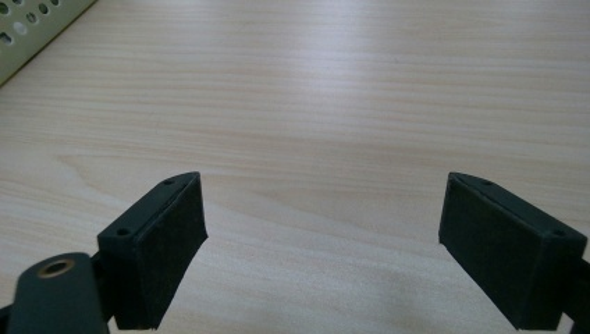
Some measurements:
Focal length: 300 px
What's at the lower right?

A black gripper finger

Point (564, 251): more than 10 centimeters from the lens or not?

no

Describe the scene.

A mostly empty, light wood-grain surface fills the view, with a soft patch of reflected light near the top. Two black gripper fingers reach in from the lower left and lower right. Part of a pale yellowish-green item with holes shows in the top left corner.

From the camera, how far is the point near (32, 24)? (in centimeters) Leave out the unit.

25.2

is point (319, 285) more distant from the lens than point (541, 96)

no

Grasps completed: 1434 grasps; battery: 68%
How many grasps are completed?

1434 grasps

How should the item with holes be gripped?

Close the fingers gently on its edge, without squeezing hard enough to bend it.

